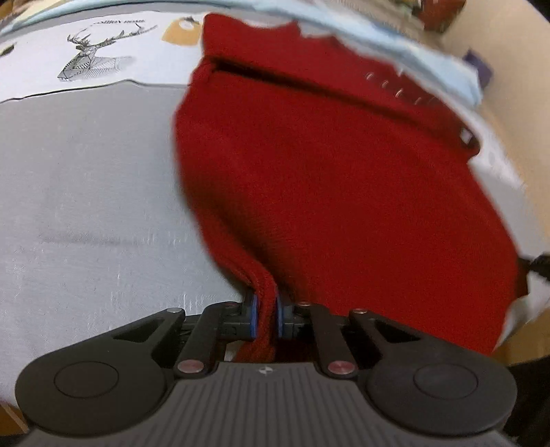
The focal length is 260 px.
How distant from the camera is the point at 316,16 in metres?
0.568

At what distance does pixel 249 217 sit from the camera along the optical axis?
0.157 metres

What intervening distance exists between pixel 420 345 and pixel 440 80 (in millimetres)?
1047

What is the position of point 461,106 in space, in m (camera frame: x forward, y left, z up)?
(0.677, -0.730, 0.470)

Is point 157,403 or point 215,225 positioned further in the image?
point 215,225

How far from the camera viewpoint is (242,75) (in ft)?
0.789

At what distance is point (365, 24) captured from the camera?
0.659 m

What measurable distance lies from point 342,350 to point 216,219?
0.391 feet

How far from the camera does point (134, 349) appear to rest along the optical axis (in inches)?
2.46

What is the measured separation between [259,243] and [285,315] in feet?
0.195

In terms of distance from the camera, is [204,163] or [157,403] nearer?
[157,403]

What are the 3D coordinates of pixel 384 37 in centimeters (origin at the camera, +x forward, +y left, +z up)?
(66.2, -42.5, 70.3)

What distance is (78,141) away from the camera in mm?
180

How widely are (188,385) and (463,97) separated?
1.202 meters

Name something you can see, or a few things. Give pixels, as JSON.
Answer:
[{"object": "dark red knitted sweater", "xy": [327, 192]}, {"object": "grey bed sheet", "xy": [86, 178]}]

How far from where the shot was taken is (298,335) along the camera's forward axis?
97 millimetres

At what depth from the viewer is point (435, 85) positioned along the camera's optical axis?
0.663 metres

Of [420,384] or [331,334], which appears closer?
[420,384]
